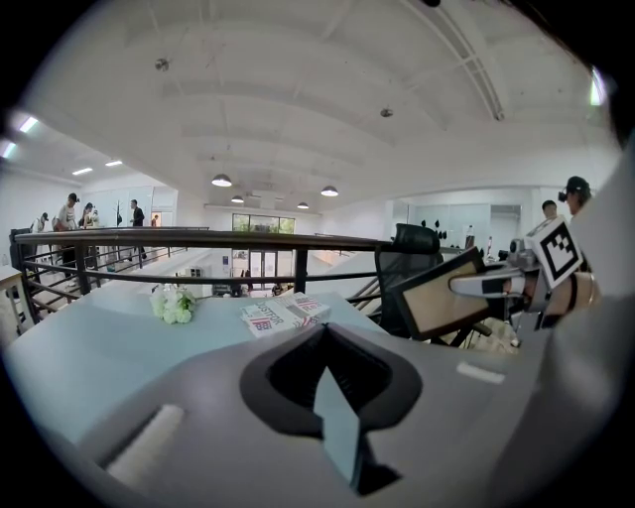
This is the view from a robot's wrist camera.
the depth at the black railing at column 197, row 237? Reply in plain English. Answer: The black railing at column 197, row 237 has a depth from the camera of 1.7 ft.
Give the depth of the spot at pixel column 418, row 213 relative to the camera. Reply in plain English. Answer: The spot at pixel column 418, row 213 sits 15.6 ft from the camera.
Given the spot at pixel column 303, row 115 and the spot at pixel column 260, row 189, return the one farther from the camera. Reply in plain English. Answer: Comparing the spot at pixel column 260, row 189 and the spot at pixel column 303, row 115, the more distant object is the spot at pixel column 260, row 189.
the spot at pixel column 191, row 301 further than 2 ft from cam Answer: Nope
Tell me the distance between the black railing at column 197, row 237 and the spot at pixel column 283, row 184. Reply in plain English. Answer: Measured in 3D, the distance from the black railing at column 197, row 237 to the spot at pixel column 283, row 184 is 18.7 ft.
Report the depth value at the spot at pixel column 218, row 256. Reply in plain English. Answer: The spot at pixel column 218, row 256 sits 17.8 ft from the camera.
